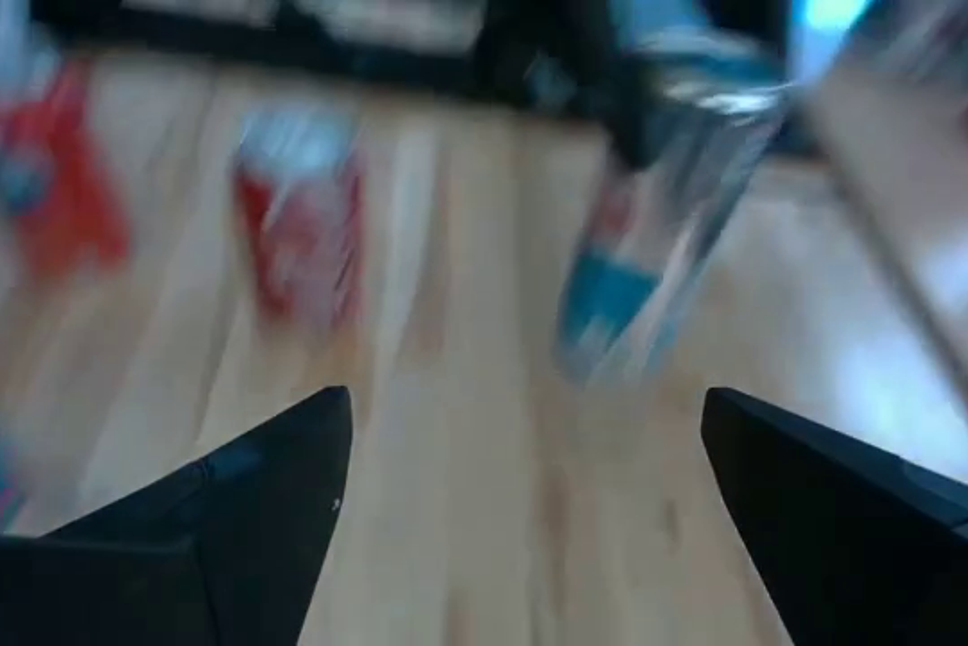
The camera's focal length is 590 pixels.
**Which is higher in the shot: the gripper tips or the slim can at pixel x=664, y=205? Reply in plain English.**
The slim can at pixel x=664, y=205 is higher in the shot.

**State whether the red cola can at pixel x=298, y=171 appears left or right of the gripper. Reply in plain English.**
Easy: left.

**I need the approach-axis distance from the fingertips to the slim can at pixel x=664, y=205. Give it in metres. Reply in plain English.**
Approx. 0.118 metres.

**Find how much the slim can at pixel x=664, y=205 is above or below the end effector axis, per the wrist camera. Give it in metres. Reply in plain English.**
0.019 metres up in the tool frame.

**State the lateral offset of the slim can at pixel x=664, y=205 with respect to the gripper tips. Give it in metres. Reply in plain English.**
0.053 metres right to line up with the slim can at pixel x=664, y=205.

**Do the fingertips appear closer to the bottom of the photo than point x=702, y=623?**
No.

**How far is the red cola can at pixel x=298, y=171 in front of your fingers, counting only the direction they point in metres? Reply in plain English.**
About 0.172 metres along the axis.

